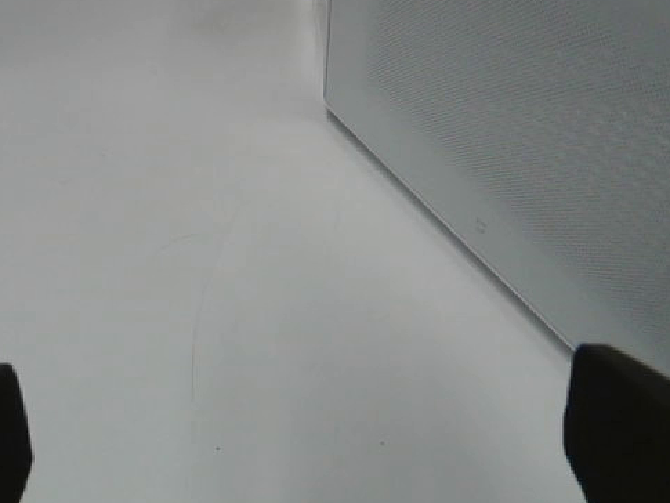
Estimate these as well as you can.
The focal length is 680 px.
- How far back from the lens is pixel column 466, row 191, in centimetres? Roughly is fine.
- It's 45 centimetres away.
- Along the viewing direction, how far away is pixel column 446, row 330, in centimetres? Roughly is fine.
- Around 44 centimetres.
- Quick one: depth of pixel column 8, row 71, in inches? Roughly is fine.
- 24 inches, roughly.
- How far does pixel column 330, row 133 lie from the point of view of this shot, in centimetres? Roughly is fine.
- Roughly 56 centimetres from the viewpoint.
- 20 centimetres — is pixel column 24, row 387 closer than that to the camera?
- No
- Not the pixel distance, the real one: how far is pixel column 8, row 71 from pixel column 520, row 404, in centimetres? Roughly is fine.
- About 51 centimetres.
